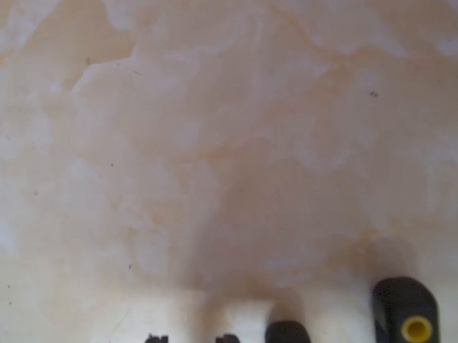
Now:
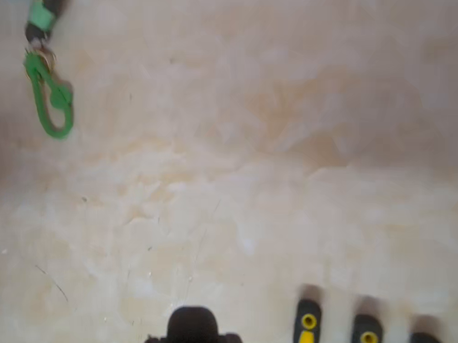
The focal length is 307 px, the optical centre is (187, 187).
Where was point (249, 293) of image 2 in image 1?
[26, 310]
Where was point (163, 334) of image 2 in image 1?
out of view
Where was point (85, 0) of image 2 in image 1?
out of view
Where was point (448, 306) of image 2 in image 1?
[323, 266]
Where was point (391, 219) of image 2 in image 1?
[224, 134]
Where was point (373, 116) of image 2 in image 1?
out of view
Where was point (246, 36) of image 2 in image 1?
out of view
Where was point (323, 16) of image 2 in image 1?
out of view
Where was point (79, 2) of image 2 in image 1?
out of view
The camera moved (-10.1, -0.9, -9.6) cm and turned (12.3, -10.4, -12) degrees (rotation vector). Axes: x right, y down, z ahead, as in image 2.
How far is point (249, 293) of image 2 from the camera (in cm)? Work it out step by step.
Match in image 1: (26, 310)
Lens distortion: small, but non-square pixels can throw off triangulation
Depth by eye ~ 22.3 cm
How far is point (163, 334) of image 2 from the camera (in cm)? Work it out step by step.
Match in image 1: out of view, so can't triangulate
Depth by eye ~ 23.9 cm
